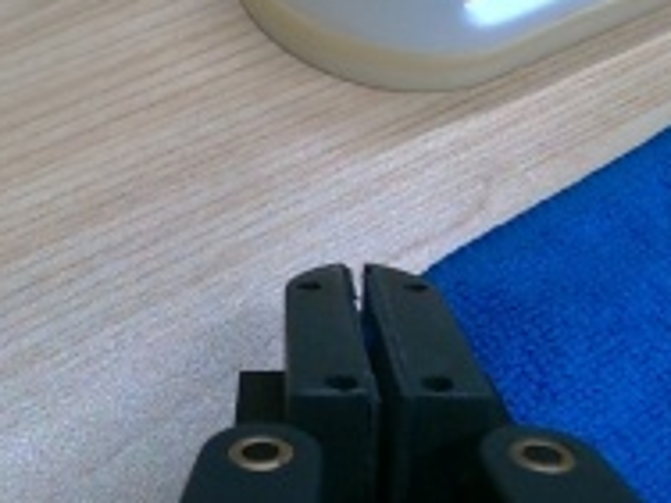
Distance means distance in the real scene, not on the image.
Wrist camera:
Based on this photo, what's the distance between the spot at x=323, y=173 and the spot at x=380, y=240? 1.6 centimetres.
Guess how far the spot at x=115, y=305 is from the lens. 11.5 centimetres.
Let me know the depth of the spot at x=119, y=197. 12.5 centimetres.
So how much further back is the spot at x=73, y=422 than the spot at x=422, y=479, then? 2.7 centimetres.
